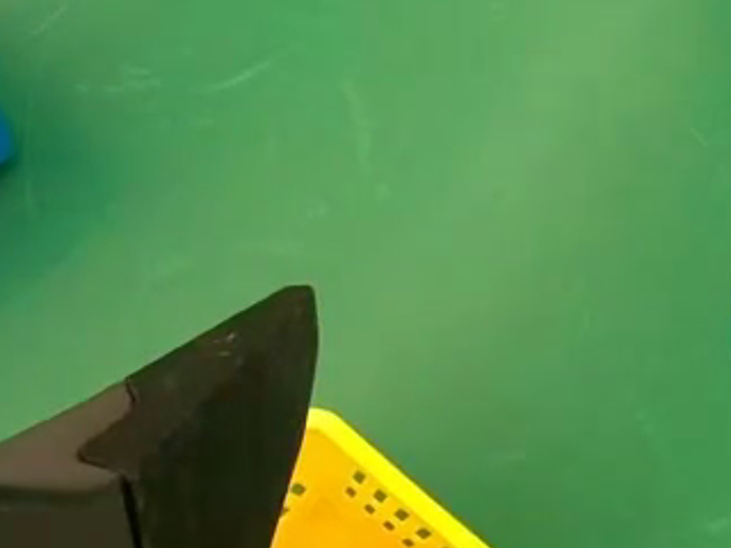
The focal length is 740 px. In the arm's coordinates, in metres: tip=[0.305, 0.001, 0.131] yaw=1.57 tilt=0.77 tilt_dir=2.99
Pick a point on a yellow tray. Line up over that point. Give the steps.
Yellow tray: at (373, 546)
Where the gripper would land: (431, 432)
Offset right in the picture ≈ -0.017 m
Offset up in the picture ≈ -0.033 m
Picture right, in the arm's axes = (cos(yaw), sin(yaw)) = (cos(1.57), sin(1.57)) = (0.001, 1.000)
Picture up, in the arm's axes = (-sin(yaw), cos(yaw)) = (-1.000, 0.001)
Move = offset right · picture right + offset up · picture up = -0.017 · (0.001, 1.000) + (-0.033) · (-1.000, 0.001) = (0.033, -0.017) m
Target = tip + move = (0.305, 0.001) + (0.033, -0.017) = (0.338, -0.016) m
Length of the move = √(0.033² + (-0.017)²) = 0.037 m
Lined up before the move (within 0.02 m)? 0.037 ≥ 0.02, so no
